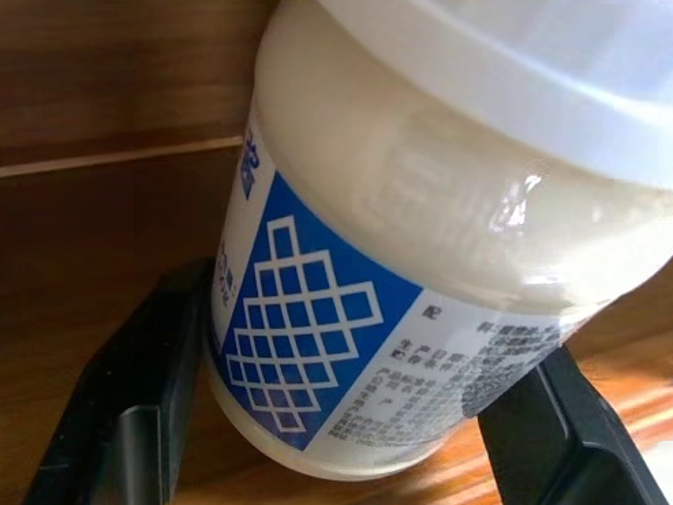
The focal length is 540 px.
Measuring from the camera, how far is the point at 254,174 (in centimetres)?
6.8

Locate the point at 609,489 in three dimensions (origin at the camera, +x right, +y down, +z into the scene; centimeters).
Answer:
(3.6, 3.2, 7.3)

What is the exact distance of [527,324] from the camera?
0.063 m

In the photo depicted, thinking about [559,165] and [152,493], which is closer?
[559,165]

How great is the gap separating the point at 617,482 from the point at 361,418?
1.35 inches

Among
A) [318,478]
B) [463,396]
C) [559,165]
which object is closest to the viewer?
[559,165]

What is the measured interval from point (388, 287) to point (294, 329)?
1.7cm

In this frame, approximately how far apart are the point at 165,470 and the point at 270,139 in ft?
0.161

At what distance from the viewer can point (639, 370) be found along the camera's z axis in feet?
0.458

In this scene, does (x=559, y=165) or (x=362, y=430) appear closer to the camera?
(x=559, y=165)

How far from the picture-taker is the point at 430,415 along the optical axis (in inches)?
3.06

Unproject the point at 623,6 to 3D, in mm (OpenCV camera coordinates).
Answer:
(24, -21, 46)

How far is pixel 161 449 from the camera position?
0.240 ft

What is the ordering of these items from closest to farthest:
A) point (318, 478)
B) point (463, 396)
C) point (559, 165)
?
point (559, 165) < point (463, 396) < point (318, 478)

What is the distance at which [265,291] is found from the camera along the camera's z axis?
0.236ft

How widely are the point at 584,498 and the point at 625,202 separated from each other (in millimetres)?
44

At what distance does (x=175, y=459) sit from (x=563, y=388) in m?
0.058

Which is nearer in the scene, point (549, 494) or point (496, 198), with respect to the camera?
point (496, 198)

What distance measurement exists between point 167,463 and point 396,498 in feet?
0.151

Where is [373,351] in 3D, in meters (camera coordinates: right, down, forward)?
(0.005, 0.012, 0.068)

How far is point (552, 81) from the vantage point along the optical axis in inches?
1.94

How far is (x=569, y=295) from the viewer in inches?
2.38

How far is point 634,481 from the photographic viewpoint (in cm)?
7.0
